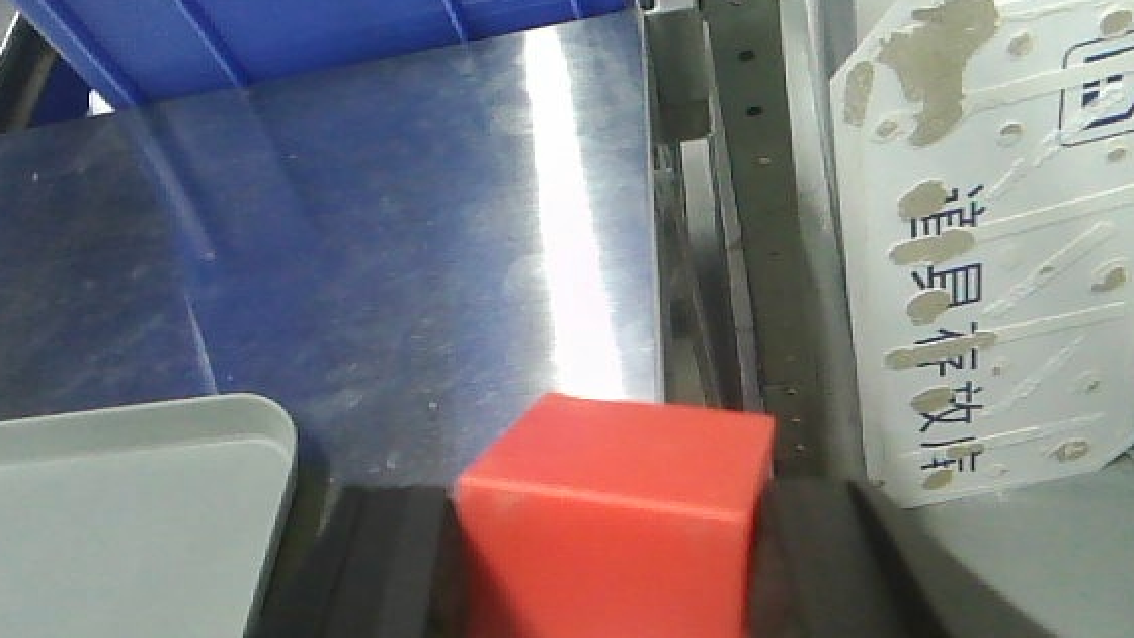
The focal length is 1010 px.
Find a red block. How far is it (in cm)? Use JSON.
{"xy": [606, 596], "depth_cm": 10.9}
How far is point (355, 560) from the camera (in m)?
0.097
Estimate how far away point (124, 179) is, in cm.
52.3
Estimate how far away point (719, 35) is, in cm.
69.4
